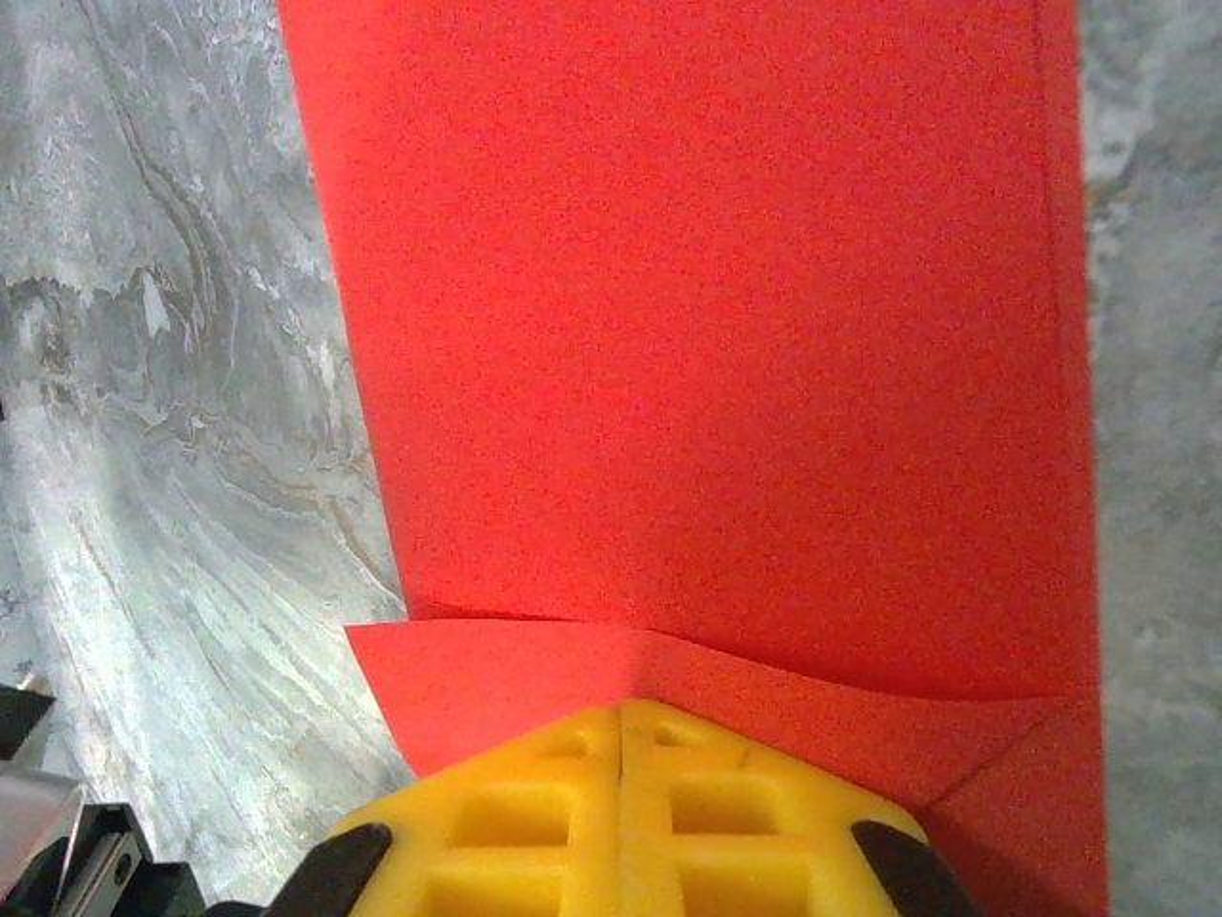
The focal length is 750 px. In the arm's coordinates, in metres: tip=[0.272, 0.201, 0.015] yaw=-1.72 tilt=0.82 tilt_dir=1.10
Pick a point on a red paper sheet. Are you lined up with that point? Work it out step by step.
Red paper sheet: pixel (711, 281)
Going straight down, the gripper lands at: (636, 733)
Gap right in the picture ≈ 0.013 m
Gap up in the picture ≈ 0.056 m
Picture right, in the arm's axes = (cos(yaw), sin(yaw)) = (cos(-1.72), sin(-1.72)) = (-0.149, -0.989)
Picture up, in the arm's axes = (-sin(yaw), cos(yaw)) = (0.989, -0.149)
Move = gap right * picture right + gap up * picture up = 0.013 * (-0.149, -0.989) + 0.056 * (0.989, -0.149) = (0.053, -0.021) m
Goal = tip + move = (0.272, 0.201) + (0.053, -0.021) = (0.325, 0.180) m
Length of the move = sqrt(0.053^2 + (-0.021)^2) = 0.057 m
Lined up (within 0.02 m)? 0.057 >= 0.02, so no
